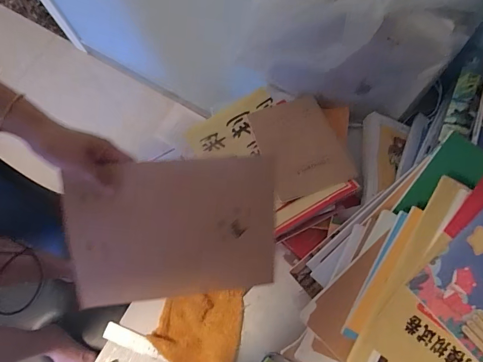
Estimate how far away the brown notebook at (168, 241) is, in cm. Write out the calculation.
Endpoints: (67, 240), (274, 214)
True size ≈ 26.2 cm
Size in pixels = sqrt((274 - 67)^2 + (240 - 214)^2) = 209 px
Focal length ≈ 340 px
Depth = focal length * true size / size in pixels = 340 * 26.2 / 209 = 42.6 cm
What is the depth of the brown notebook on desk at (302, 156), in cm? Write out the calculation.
Endpoints: (287, 101), (319, 191)
True size ≈ 17.8 cm
Size in pixels = sqrt((319 - 287)^2 + (191 - 101)^2) = 96 px
Depth = focal length * true size / size in pixels = 340 * 17.8 / 96 = 63.0 cm
